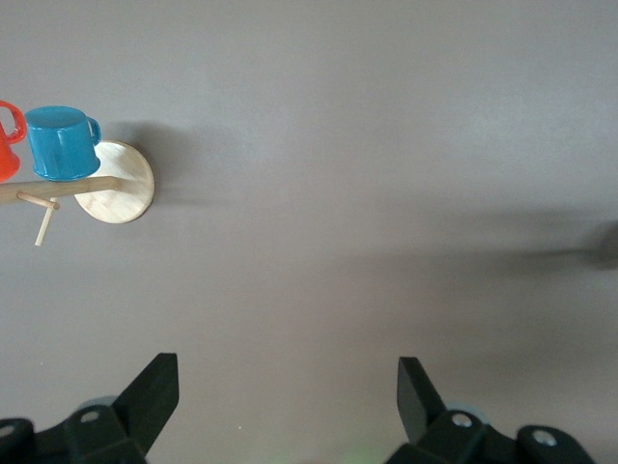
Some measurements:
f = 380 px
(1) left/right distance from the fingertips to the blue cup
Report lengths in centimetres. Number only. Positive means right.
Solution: -28.0
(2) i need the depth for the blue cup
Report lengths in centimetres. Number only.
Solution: 43.2
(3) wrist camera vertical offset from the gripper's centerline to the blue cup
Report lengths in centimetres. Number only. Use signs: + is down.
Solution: -15.5
